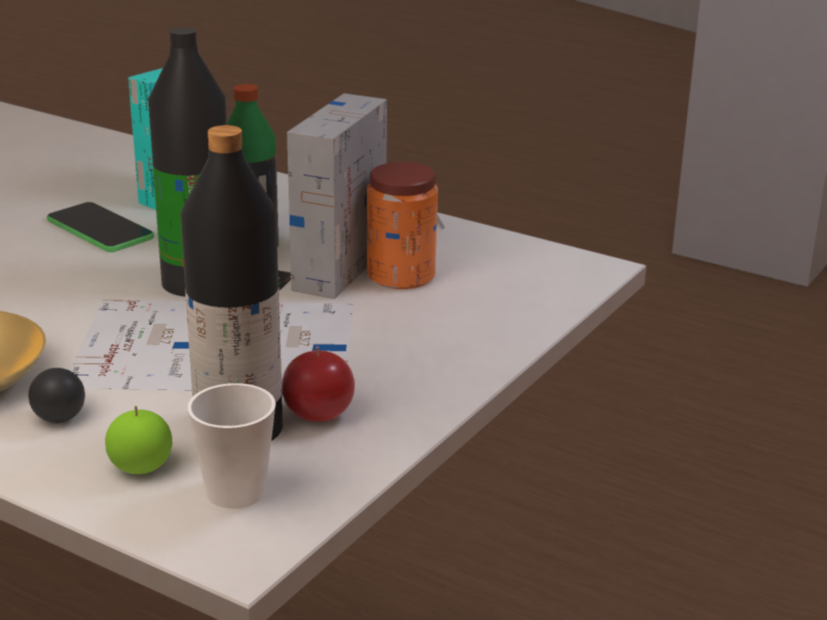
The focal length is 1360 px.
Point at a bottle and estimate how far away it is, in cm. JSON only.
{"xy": [232, 275], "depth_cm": 123.7}
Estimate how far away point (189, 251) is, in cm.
124.4
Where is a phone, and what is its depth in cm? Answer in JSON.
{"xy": [100, 226], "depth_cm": 178.5}
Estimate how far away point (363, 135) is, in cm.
161.5
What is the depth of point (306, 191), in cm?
157.4
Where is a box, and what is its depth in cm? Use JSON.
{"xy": [332, 191], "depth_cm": 156.1}
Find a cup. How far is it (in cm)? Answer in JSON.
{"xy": [233, 447], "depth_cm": 119.4}
